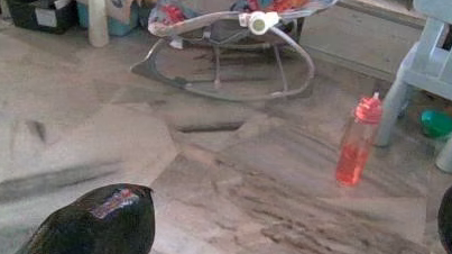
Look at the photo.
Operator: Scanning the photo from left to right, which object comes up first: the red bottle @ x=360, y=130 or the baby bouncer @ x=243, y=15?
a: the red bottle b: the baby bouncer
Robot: b
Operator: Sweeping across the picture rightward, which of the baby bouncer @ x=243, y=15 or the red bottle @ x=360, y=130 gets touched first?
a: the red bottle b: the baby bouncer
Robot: b
